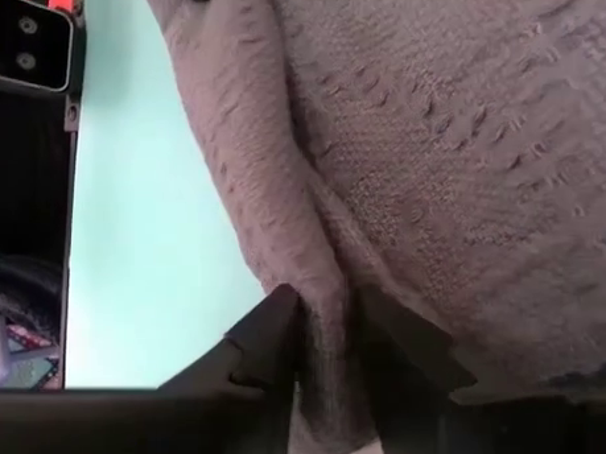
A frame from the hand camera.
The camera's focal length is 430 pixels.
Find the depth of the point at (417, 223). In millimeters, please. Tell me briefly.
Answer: I'd estimate 105 mm.
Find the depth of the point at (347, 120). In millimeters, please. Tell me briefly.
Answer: I'd estimate 119 mm.
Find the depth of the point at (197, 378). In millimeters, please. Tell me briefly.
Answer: I'd estimate 59 mm.
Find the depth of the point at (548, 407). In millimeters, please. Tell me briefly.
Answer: I'd estimate 43 mm.
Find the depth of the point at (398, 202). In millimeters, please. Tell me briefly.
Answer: I'd estimate 109 mm.
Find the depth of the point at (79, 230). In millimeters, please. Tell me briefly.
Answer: I'd estimate 238 mm.
